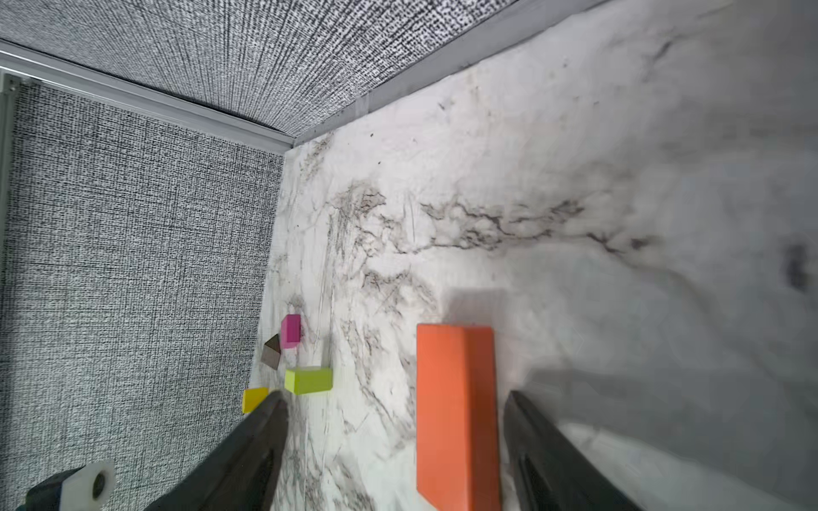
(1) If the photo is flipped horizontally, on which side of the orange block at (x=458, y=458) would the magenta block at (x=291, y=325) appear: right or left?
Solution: Right.
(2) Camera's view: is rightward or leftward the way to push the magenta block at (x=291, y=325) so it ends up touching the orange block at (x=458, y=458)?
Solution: Rightward.
